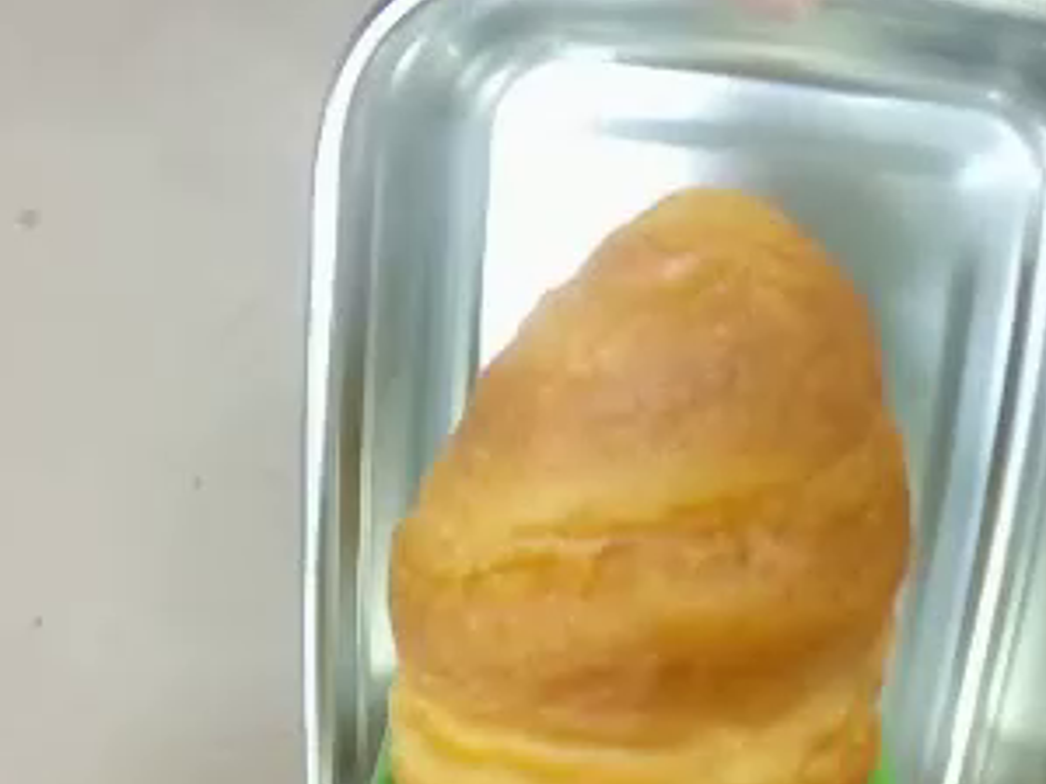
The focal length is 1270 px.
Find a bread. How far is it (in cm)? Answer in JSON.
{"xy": [652, 540], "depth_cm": 9.8}
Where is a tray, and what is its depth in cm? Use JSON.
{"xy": [995, 152], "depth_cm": 21.0}
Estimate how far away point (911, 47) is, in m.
0.192
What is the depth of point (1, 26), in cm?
21.8
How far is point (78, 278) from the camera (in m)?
0.232
